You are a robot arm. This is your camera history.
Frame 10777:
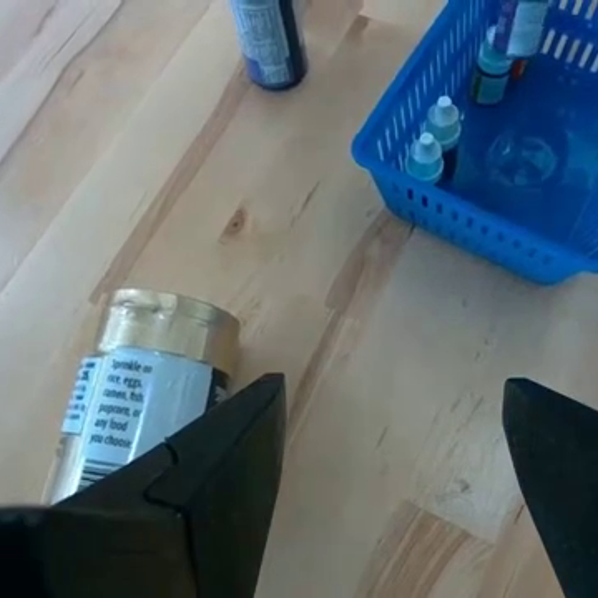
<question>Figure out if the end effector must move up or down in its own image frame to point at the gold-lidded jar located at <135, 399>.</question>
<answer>down</answer>
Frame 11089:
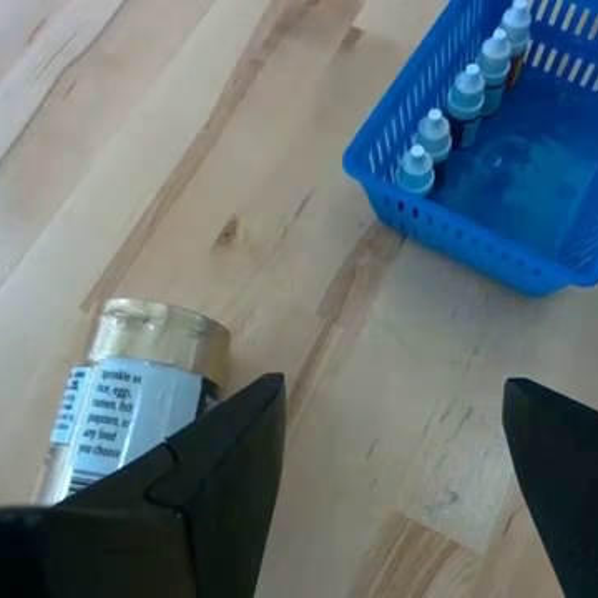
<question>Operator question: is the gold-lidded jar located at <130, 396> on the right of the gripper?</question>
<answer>no</answer>
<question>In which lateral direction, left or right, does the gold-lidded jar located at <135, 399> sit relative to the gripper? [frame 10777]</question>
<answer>left</answer>
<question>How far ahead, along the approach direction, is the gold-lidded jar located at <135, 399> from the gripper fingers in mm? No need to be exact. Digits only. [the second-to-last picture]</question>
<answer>70</answer>
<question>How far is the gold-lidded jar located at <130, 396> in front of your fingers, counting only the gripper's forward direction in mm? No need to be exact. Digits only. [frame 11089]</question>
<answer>72</answer>
